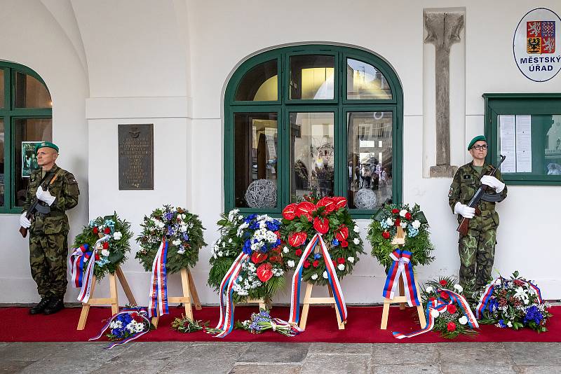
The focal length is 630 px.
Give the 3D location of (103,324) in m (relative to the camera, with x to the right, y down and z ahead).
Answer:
(-1.94, 1.51, 6.95)

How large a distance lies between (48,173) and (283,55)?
318 centimetres

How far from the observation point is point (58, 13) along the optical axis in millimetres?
7789

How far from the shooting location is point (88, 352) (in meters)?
5.92

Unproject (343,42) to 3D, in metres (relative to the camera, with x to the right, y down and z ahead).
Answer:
(0.74, -1.72, 7.52)

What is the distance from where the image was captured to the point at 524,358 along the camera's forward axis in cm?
530

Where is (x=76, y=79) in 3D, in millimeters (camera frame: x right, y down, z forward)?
(-2579, -1363, 8023)

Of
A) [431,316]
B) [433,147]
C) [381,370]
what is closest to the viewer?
[381,370]

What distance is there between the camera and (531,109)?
286 inches

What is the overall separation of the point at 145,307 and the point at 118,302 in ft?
1.79

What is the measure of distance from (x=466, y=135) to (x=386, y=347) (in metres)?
2.82

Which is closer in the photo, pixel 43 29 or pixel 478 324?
pixel 478 324

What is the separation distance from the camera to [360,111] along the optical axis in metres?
7.63

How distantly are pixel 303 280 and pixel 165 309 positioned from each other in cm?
149

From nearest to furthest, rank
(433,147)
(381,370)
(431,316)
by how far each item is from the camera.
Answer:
(381,370) → (431,316) → (433,147)

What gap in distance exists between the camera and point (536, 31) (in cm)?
729

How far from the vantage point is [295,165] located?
308 inches

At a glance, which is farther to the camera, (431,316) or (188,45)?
(188,45)

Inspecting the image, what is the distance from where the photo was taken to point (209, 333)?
6391 millimetres

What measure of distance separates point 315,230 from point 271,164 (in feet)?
5.16

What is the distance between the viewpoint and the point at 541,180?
727cm

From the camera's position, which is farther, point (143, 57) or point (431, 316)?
point (143, 57)

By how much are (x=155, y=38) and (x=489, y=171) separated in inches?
163
